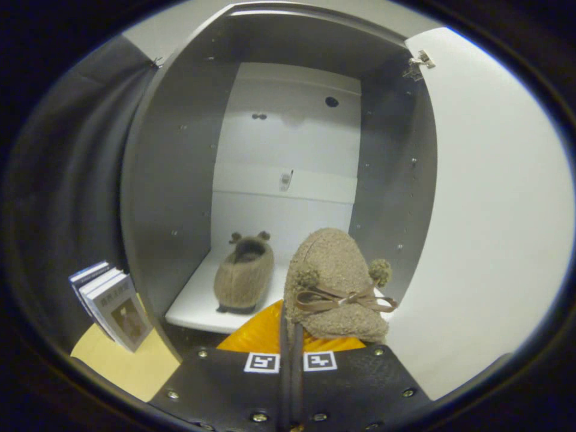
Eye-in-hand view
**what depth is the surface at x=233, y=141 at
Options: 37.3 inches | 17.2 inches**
17.2 inches

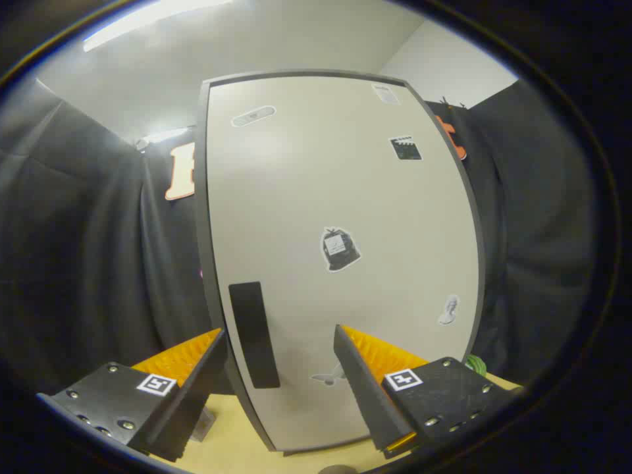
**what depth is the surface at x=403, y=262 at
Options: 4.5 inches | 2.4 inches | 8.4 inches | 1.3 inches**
8.4 inches

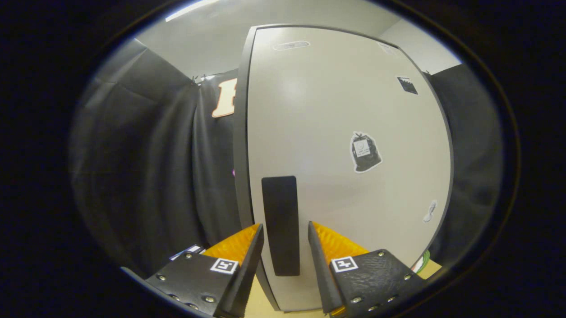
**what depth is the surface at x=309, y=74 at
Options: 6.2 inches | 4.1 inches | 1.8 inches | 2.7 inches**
6.2 inches

